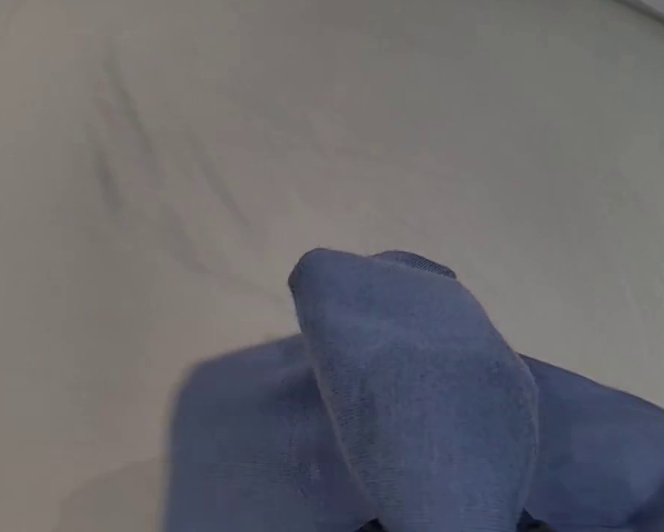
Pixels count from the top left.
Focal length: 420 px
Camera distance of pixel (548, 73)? 45 centimeters.
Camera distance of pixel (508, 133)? 36 centimeters.
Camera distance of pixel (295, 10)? 46 centimeters.
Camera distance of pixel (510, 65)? 44 centimeters.
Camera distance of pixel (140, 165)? 30 centimeters.
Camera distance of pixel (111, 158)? 30 centimeters.
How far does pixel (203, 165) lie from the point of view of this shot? 30 centimeters.
